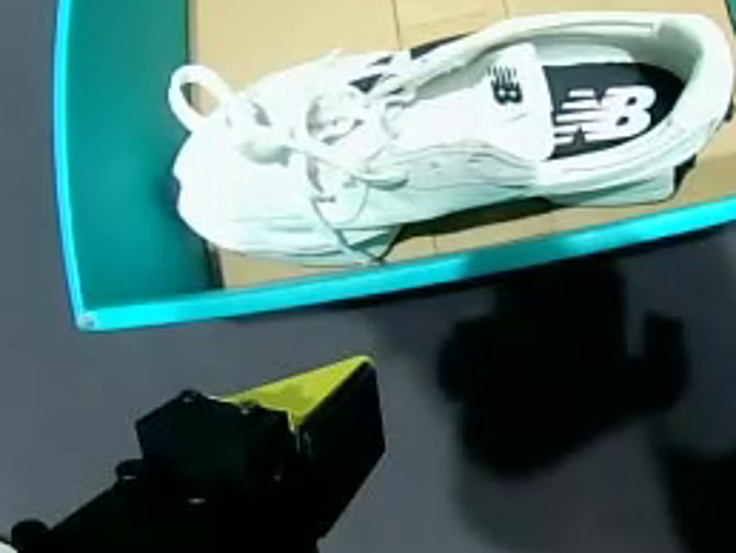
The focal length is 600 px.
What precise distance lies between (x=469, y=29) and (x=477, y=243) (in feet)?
0.42

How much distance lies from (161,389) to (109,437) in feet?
0.22

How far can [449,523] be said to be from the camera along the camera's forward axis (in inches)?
14.01

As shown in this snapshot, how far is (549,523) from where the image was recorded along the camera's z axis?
0.34m

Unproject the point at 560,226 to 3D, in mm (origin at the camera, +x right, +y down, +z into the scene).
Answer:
(108, -27, 326)

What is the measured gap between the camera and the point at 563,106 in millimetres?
279

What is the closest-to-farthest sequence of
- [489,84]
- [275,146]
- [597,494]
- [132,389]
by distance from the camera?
1. [489,84]
2. [275,146]
3. [597,494]
4. [132,389]

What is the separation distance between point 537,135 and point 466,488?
0.732 feet

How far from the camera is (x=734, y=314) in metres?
0.31

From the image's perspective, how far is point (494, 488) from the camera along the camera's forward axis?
0.35 m

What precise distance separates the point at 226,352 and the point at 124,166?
0.447 ft

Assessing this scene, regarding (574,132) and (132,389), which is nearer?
(574,132)

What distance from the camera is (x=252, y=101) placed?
304 millimetres

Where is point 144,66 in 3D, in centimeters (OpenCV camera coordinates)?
(-13.6, -10.7, 31.8)

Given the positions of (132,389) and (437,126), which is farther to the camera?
(132,389)

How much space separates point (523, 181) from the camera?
233mm

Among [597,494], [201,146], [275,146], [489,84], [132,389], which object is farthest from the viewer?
[132,389]

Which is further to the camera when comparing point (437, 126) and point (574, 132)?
point (574, 132)

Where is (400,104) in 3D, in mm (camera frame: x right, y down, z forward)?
(13, -74, 255)

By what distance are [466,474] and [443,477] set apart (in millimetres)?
14

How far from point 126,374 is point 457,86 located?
0.30m

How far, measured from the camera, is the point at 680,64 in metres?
0.24

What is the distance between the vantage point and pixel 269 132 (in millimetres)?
274
